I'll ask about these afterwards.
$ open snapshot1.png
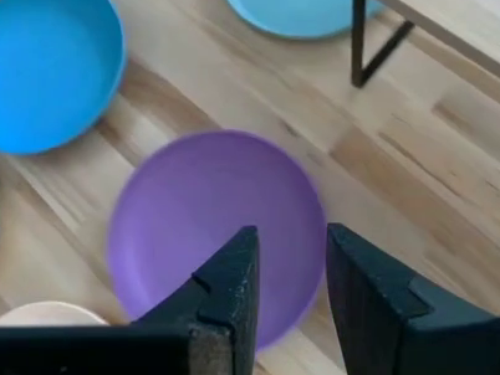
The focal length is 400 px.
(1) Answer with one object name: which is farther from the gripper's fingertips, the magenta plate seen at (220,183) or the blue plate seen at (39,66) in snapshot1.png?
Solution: the blue plate
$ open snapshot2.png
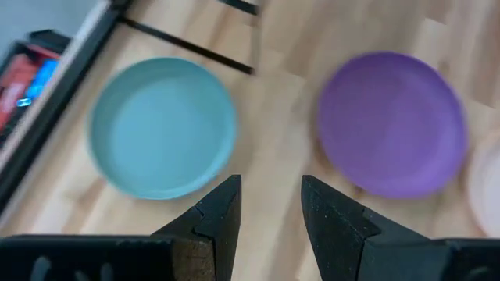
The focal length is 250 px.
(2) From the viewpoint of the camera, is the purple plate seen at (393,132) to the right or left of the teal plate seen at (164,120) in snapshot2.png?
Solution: right
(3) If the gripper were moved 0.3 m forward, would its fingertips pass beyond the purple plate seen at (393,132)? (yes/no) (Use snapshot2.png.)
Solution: yes
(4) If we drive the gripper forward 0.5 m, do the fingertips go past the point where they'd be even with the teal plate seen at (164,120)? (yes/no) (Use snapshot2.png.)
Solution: yes
